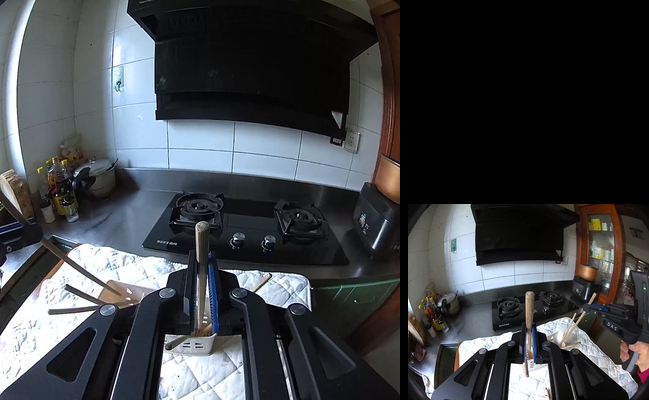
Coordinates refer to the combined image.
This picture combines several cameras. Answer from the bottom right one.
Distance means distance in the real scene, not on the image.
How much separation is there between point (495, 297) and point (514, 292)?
0.202 m

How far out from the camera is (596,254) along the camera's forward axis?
821 millimetres

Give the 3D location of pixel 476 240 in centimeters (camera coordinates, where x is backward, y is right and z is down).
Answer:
(-55.9, -44.7, -50.7)

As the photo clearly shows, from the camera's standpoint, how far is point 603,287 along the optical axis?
85.8 centimetres

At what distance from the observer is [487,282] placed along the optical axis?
0.853 m

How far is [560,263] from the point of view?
103.8 centimetres

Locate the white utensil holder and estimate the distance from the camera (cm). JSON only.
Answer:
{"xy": [554, 337], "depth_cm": 34.8}

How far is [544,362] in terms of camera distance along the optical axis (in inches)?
2.58

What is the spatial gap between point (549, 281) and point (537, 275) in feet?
0.617

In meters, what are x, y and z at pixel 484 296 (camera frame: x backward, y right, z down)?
(-0.872, -0.465, -0.054)

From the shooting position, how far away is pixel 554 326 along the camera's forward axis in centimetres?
55.9

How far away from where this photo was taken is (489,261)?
0.711 meters

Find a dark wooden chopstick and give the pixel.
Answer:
[529,318]

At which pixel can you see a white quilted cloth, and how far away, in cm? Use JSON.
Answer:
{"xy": [596, 354], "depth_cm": 33.2}

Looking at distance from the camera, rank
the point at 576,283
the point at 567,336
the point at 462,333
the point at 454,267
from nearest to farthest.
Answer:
the point at 567,336
the point at 462,333
the point at 454,267
the point at 576,283

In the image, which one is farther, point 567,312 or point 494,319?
point 567,312

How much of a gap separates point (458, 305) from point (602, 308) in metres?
0.998

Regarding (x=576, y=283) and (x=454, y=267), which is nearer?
(x=454, y=267)

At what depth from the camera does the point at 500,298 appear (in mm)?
949

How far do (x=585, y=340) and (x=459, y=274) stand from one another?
1.155 metres
